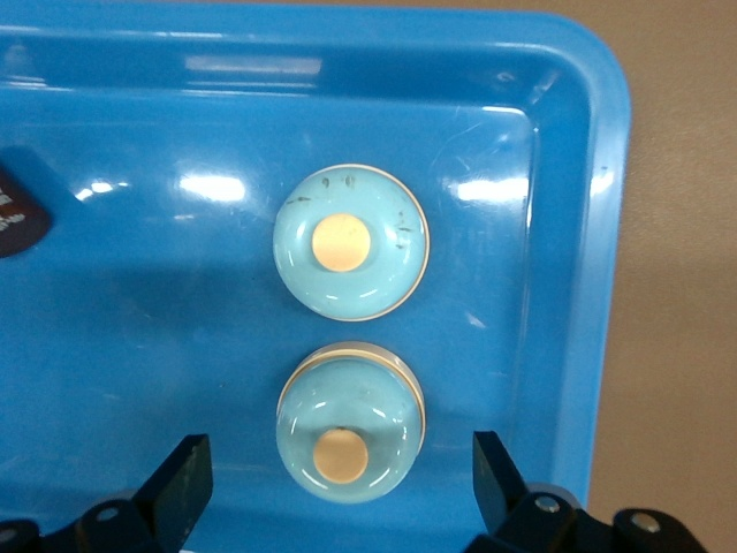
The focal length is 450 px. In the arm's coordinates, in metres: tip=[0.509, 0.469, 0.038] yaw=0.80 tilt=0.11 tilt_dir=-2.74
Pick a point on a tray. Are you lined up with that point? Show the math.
Tray: pixel (162, 126)
Going straight down, the gripper lands at: (342, 440)
Error right in the picture: about -0.083 m
Error up in the picture: about 0.126 m
Picture right, in the arm's axes = (cos(yaw), sin(yaw)) = (cos(0.80), sin(0.80)) = (0.697, 0.717)
Picture up, in the arm's axes = (-sin(yaw), cos(yaw)) = (-0.717, 0.697)
Move = error right * picture right + error up * picture up = -0.083 * (0.697, 0.717) + 0.126 * (-0.717, 0.697) = (-0.148, 0.028) m
New position = tip + move = (0.509, 0.469) + (-0.148, 0.028) = (0.361, 0.497) m
Distance to move = sqrt((-0.148)^2 + 0.028^2) = 0.151 m
Lined up (within 0.02 m)? 0.151 >= 0.02, so no
